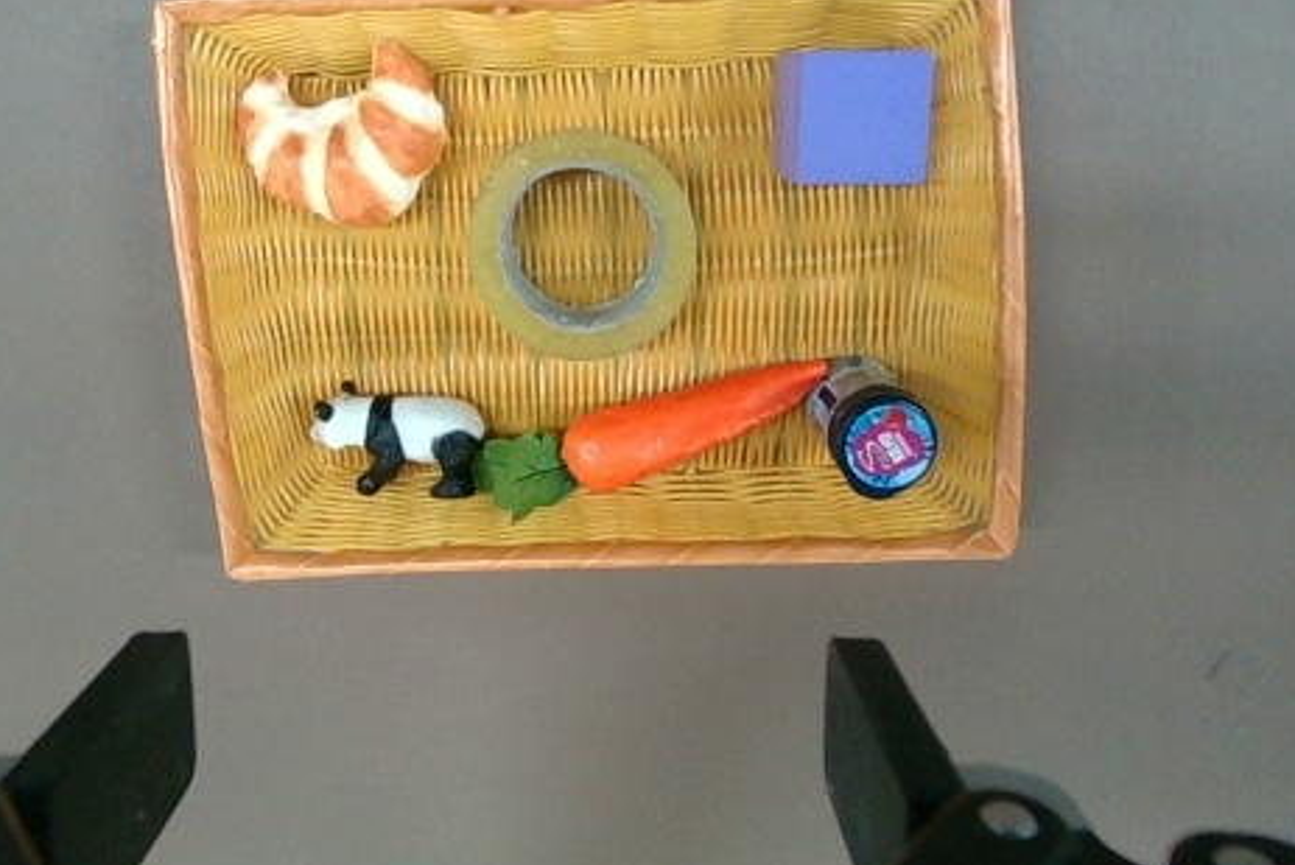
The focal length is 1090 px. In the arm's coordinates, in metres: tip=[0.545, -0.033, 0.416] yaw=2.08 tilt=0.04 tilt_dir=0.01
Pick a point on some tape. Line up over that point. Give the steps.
Tape: pixel (557, 328)
Going straight down, the gripper lands at: (571, 325)
Offset right in the picture ≈ -0.006 m
Offset up in the picture ≈ -0.001 m
Picture right, in the arm's axes = (cos(yaw), sin(yaw)) = (cos(2.08), sin(2.08)) = (-0.487, 0.873)
Picture up, in the arm's axes = (-sin(yaw), cos(yaw)) = (-0.873, -0.487)
Move = offset right * picture right + offset up * picture up = -0.006 * (-0.487, 0.873) + (-0.001) * (-0.873, -0.487) = (0.004, -0.005) m
Goal = tip + move = (0.545, -0.033) + (0.004, -0.005) = (0.549, -0.038) m
Length of the move = sqrt(0.004^2 + (-0.005)^2) = 0.006 m
Lined up before moving (within 0.02 m)? 0.006 < 0.02, so yes
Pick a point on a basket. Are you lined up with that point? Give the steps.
Basket: pixel (907, 278)
Going straight down, the gripper lands at: (571, 325)
Offset right in the picture ≈ 0.174 m
Offset up in the picture ≈ 0.015 m
Picture right, in the arm's axes = (cos(yaw), sin(yaw)) = (cos(2.08), sin(2.08)) = (-0.487, 0.873)
Picture up, in the arm's axes = (-sin(yaw), cos(yaw)) = (-0.873, -0.487)
Move = offset right * picture right + offset up * picture up = 0.174 * (-0.487, 0.873) + 0.015 * (-0.873, -0.487) = (-0.098, 0.145) m
Goal = tip + move = (0.545, -0.033) + (-0.098, 0.145) = (0.447, 0.112) m
Length of the move = sqrt((-0.098)^2 + 0.145^2) = 0.175 m
Lined up (within 0.02 m)? 0.175 >= 0.02, so no
